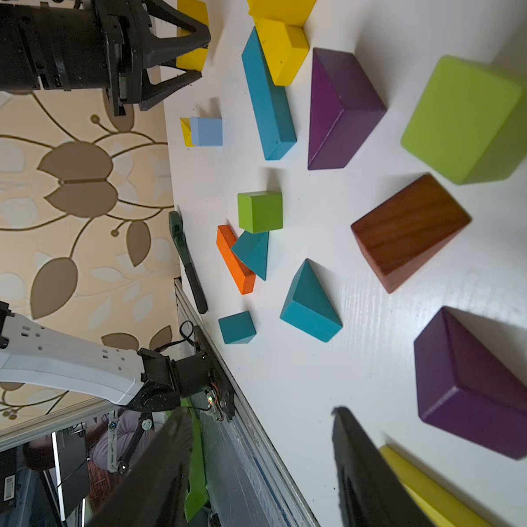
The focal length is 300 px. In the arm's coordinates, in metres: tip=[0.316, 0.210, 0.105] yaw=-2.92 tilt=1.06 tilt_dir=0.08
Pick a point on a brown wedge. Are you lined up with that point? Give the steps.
Brown wedge: pixel (408, 231)
Spot straight below the gripper: (428, 343)
Error right in the picture ≈ -0.014 m
Error up in the picture ≈ 0.047 m
Picture right, in the arm's axes = (cos(yaw), sin(yaw)) = (cos(-2.92), sin(-2.92)) = (-0.976, -0.220)
Picture up, in the arm's axes = (-sin(yaw), cos(yaw)) = (0.220, -0.976)
Move = error right · picture right + error up · picture up = -0.014 · (-0.976, -0.220) + 0.047 · (0.220, -0.976) = (0.024, -0.043) m
Target = tip + move = (0.316, 0.210) + (0.024, -0.043) = (0.340, 0.167) m
Distance to move = √(0.024² + (-0.043)²) = 0.049 m
Lined up (within 0.02 m)? 0.049 ≥ 0.02, so no
